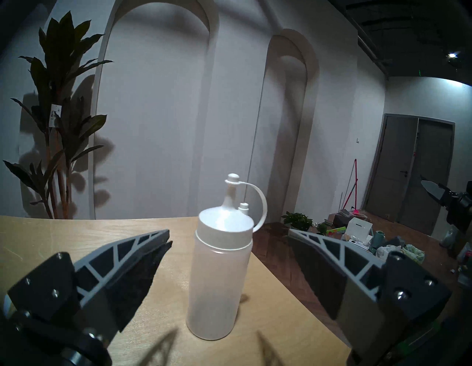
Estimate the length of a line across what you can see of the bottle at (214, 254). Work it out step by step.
Real size ≈ 4.7 cm
Edges: (194, 249), (247, 264)
Apparent size = √((247 − 194)² + (264 − 249)²) = 55 px
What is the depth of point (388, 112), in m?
3.354
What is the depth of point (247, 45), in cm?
141.0
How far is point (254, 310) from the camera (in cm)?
20.0
